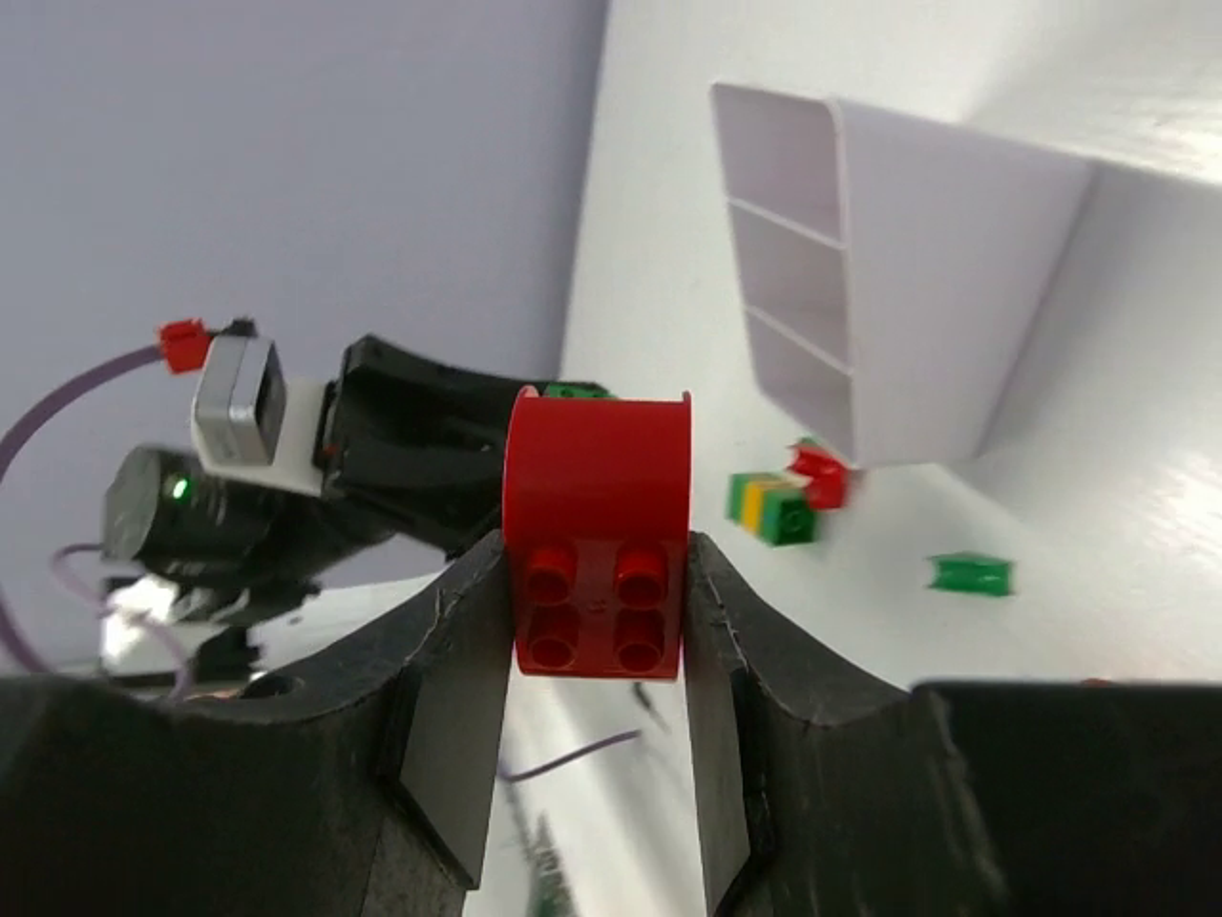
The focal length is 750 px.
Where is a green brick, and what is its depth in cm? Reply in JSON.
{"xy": [791, 524], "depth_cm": 46.6}
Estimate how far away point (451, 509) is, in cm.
34.1
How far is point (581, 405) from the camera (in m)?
0.135
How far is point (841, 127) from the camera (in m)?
0.243
